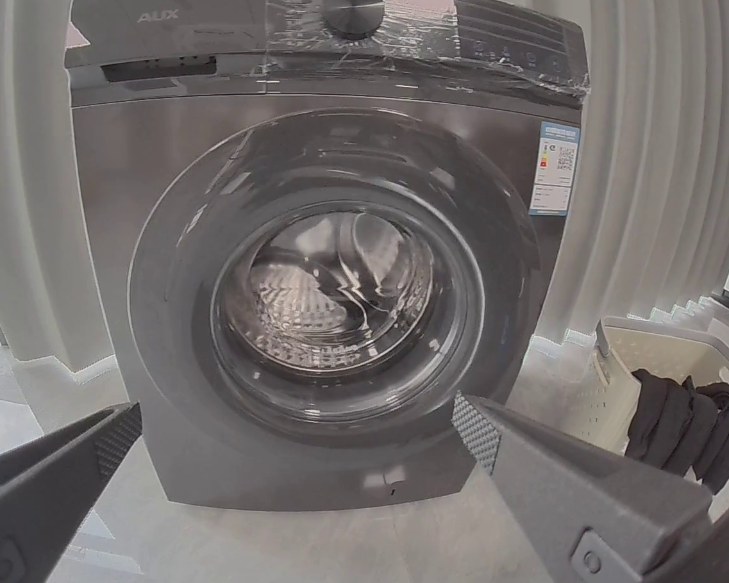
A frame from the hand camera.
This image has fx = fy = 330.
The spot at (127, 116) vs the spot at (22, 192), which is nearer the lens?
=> Closer: the spot at (127, 116)
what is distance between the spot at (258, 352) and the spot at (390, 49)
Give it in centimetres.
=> Roughly 43.0 cm.
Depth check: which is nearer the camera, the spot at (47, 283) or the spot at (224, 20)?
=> The spot at (224, 20) is nearer.
